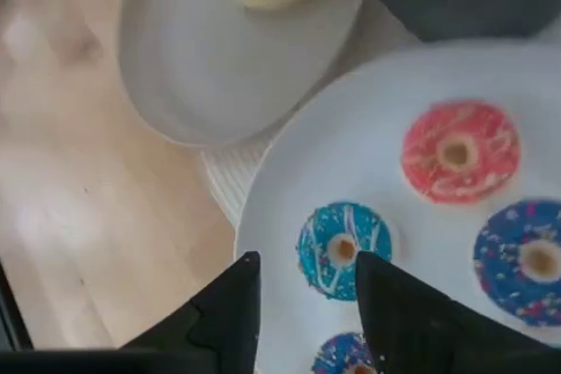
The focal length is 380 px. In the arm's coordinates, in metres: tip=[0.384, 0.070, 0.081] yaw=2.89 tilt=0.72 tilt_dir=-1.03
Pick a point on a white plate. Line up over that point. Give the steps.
White plate: at (432, 261)
Where the gripper would land: (395, 263)
Offset right in the image ≈ 0.017 m
Offset up in the image ≈ 0.001 m
Image right, in the arm's axes = (cos(yaw), sin(yaw)) = (cos(2.89), sin(2.89)) = (-0.969, 0.249)
Image up, in the arm's axes = (-sin(yaw), cos(yaw)) = (-0.249, -0.969)
Move = offset right · image right + offset up · image up = 0.017 · (-0.969, 0.249) + 0.001 · (-0.249, -0.969) = (-0.017, 0.003) m
Goal = tip + move = (0.384, 0.070) + (-0.017, 0.003) = (0.367, 0.073) m
Distance to move = √((-0.017)² + 0.003²) = 0.017 m
Lined up to begin with (within 0.02 m)? 0.017 < 0.02, so yes
